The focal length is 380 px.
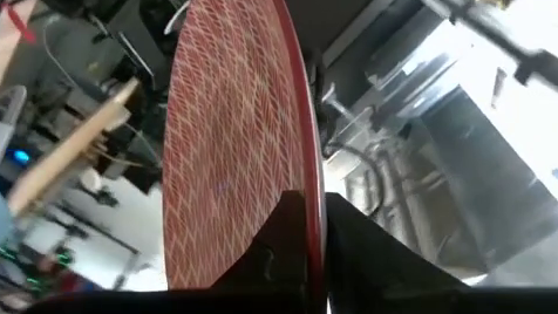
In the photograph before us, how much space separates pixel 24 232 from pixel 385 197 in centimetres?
298.5

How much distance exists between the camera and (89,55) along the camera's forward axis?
390.3cm

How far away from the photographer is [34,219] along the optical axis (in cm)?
324.5

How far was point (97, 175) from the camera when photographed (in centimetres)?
361.9

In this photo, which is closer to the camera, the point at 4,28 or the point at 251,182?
the point at 251,182

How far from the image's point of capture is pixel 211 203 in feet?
0.597

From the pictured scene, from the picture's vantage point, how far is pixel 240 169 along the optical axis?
0.522ft

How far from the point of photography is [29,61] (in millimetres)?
2959

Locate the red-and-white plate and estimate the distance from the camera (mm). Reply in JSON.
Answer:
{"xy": [231, 122], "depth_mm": 167}

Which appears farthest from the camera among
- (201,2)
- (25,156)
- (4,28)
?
(25,156)

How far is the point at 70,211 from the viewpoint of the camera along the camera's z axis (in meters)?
3.751

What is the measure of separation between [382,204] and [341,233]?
3.229 m

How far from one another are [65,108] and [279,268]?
4503mm

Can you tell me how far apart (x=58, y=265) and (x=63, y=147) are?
1453mm

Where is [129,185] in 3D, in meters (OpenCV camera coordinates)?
(-1.590, 0.303, 4.117)

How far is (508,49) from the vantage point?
221.5cm

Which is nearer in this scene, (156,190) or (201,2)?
(201,2)

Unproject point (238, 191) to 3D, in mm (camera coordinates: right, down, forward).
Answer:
(-17, 14, 160)
